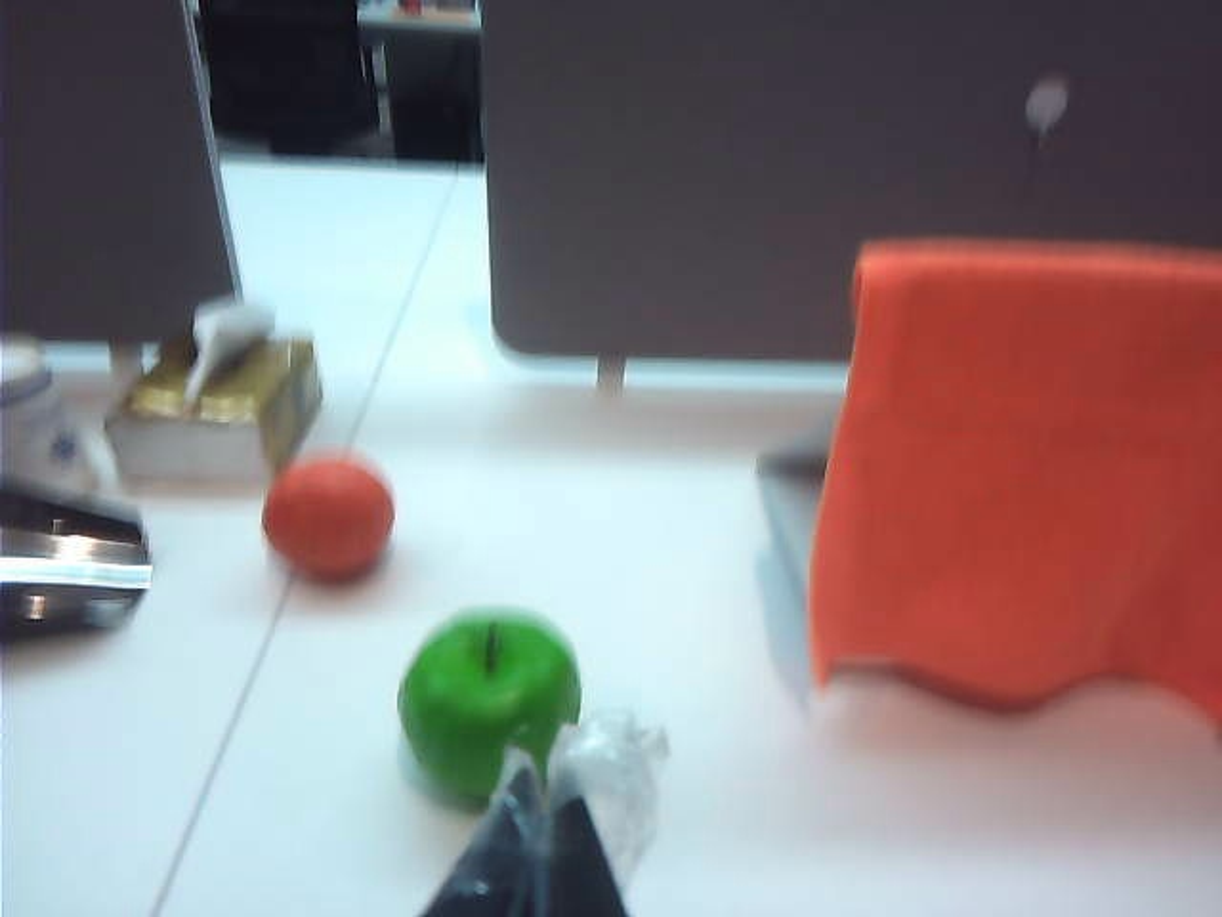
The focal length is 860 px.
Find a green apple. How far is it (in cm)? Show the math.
Position in the image: (489, 686)
Opposite edges: (405, 732), (575, 664)
Size in the image = √((575 − 405)² + (732 − 664)²) = 183 px
Physical size ≈ 7.6 cm
Distance = focal length × physical size ÷ size in the image = 860 × 7.6 ÷ 183 = 35.7 cm
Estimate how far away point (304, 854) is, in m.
0.369
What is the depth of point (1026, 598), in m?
0.437
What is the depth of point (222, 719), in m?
0.427
